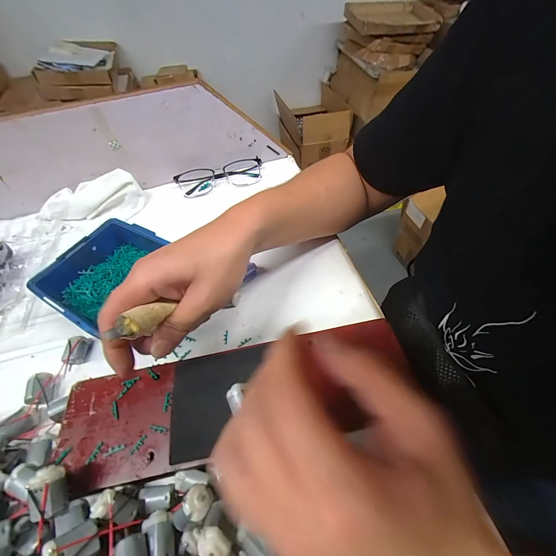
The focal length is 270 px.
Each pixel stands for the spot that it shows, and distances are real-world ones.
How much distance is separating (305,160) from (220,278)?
1.49 m

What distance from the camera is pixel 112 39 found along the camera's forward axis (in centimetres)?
121.4

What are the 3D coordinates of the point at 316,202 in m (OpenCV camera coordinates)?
(0.042, -0.083, 0.297)

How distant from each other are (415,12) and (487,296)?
1833 millimetres

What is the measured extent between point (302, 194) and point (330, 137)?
139.8 cm

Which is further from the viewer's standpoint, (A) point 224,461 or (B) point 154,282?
(B) point 154,282

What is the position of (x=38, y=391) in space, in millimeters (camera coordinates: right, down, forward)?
(-220, 105, 251)

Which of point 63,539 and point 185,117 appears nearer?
point 63,539

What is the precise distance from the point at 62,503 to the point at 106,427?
4.9cm

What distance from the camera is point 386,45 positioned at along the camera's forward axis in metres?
1.34

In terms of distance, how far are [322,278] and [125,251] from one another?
0.24 metres

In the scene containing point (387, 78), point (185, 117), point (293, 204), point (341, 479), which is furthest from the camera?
point (387, 78)

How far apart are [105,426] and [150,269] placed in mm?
139

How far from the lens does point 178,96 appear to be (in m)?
0.37

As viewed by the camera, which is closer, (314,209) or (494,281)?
(314,209)

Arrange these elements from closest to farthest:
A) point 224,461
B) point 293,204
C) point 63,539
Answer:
point 224,461 → point 63,539 → point 293,204

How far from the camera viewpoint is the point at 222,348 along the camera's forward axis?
0.28 metres

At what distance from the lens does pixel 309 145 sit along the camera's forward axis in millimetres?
1481

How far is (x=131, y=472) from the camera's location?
0.658ft

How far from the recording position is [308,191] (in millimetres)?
288

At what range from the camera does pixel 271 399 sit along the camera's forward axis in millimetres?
119

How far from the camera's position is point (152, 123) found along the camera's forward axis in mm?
387

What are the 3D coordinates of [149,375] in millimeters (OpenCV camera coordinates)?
(-114, 86, 242)
